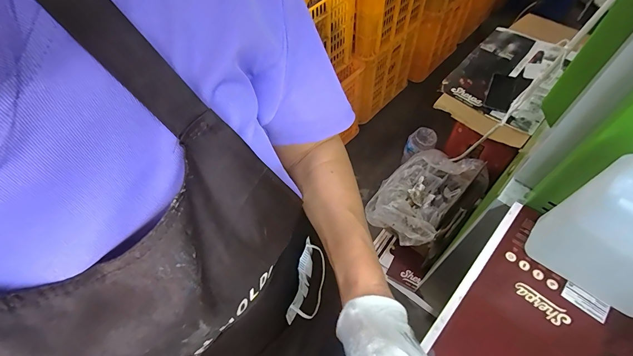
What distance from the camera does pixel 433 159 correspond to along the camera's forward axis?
44.68 inches

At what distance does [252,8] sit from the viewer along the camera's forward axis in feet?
0.614

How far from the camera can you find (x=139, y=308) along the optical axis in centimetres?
16.6

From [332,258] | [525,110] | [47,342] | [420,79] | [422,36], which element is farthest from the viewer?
[420,79]

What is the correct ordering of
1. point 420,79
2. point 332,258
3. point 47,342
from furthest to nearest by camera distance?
point 420,79 > point 332,258 > point 47,342

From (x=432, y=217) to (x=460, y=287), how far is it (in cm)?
74.2

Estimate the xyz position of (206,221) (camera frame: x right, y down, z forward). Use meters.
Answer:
(-0.067, 0.026, 0.188)

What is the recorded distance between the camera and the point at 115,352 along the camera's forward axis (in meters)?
0.163

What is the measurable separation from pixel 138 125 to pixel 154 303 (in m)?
0.096

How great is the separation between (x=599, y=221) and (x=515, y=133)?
2.583 feet

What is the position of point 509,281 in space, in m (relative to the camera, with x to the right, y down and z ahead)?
(0.235, 0.126, 0.377)

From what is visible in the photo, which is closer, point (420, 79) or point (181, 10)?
point (181, 10)

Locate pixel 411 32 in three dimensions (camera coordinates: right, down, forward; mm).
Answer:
(440, -671, 1429)

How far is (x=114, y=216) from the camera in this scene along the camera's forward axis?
17.4 centimetres

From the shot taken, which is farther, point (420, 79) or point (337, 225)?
point (420, 79)

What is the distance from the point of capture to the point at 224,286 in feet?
0.658

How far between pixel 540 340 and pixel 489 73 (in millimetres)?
1048

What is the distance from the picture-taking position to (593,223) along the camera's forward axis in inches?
11.62

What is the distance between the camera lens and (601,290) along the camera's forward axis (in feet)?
1.119

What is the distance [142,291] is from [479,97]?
116.8cm

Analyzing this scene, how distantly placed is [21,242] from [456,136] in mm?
1273

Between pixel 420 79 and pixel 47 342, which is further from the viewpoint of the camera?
pixel 420 79

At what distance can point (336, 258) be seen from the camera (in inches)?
10.75
